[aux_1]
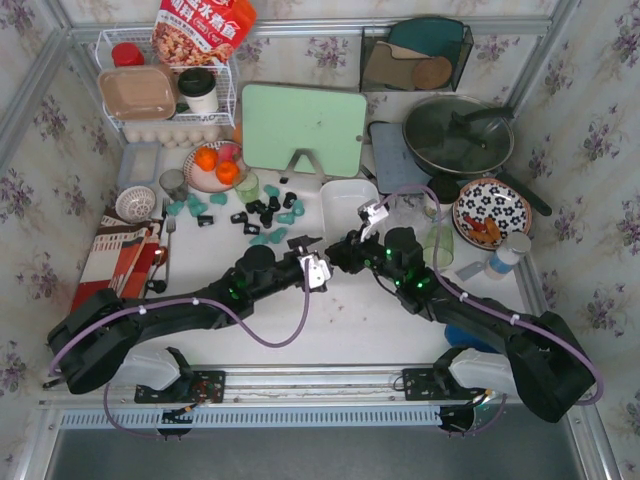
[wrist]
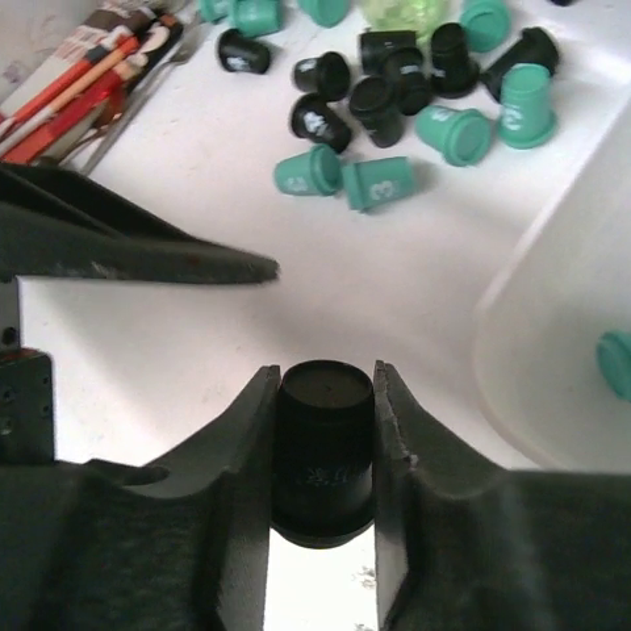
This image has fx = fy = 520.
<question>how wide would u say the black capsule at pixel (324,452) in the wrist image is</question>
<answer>0.016 m.</answer>
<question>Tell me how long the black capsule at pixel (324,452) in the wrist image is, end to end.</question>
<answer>0.048 m.</answer>
